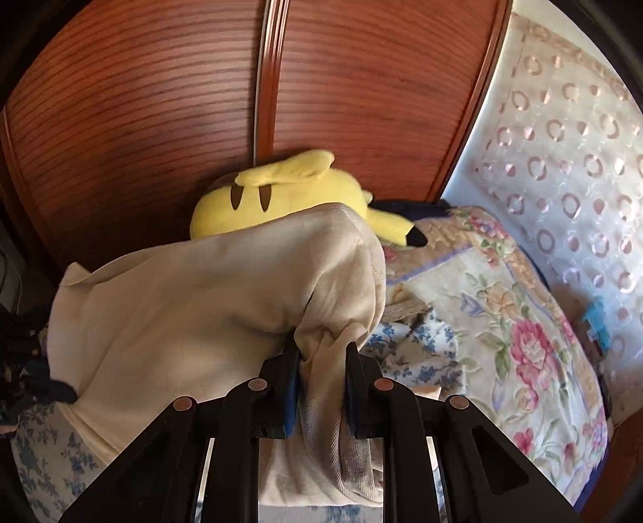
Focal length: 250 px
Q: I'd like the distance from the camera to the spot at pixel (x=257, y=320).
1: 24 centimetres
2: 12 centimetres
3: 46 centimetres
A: 2
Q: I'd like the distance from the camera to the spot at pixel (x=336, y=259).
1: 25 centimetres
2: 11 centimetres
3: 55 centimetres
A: 2
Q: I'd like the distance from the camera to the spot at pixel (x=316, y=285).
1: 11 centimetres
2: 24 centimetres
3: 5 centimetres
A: 1
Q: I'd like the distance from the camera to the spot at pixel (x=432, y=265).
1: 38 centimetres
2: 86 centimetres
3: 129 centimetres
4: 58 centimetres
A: 4
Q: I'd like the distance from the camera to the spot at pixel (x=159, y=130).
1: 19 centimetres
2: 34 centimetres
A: 2
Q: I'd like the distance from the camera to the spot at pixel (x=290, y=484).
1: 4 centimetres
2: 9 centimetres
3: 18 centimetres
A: 2
